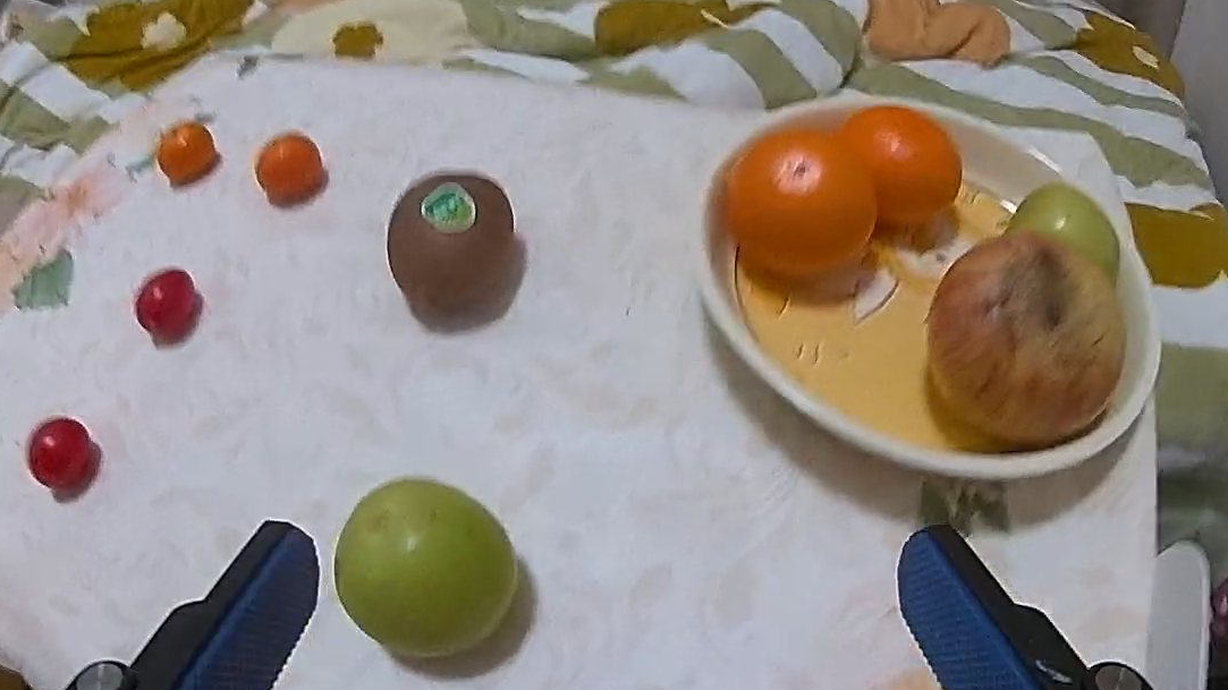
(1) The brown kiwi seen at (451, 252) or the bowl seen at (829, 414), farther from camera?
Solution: The brown kiwi.
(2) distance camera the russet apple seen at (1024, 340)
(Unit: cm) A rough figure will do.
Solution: 18 cm.
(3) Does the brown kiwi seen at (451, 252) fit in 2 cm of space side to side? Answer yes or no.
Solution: No.
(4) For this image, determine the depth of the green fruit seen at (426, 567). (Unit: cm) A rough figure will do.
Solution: 17 cm.
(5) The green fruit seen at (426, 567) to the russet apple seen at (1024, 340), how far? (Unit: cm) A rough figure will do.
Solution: 18 cm.
